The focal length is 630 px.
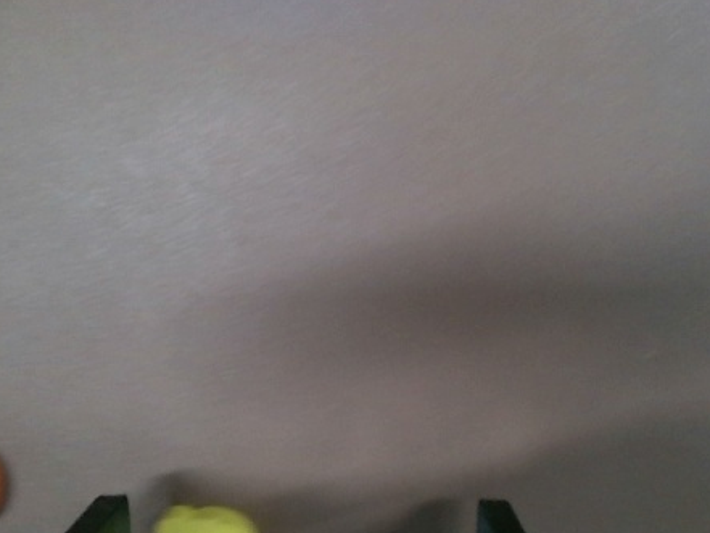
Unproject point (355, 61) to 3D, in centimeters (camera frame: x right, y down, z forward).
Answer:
(0.0, -5.0, 15.6)

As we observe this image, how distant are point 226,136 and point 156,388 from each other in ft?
0.222

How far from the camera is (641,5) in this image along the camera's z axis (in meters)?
0.152

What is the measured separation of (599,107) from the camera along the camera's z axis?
0.504 feet

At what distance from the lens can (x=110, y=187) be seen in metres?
0.159

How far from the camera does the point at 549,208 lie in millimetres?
155

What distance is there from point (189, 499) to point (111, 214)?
77 mm

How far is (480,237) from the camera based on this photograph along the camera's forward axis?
15.6 centimetres

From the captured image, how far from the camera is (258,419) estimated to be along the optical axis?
0.527 feet

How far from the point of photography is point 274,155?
0.157 metres

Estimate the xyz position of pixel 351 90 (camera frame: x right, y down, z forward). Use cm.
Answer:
(-0.1, -4.3, 15.6)

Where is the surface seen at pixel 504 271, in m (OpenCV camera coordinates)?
(0.037, 0.001, 0.156)

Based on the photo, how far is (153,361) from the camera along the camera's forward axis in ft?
0.528

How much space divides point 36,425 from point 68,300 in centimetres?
3.5

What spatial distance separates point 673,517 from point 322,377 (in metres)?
0.097

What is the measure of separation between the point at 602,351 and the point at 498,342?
2.6 centimetres

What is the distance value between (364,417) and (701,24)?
127 millimetres

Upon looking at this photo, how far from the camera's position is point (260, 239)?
15.8cm
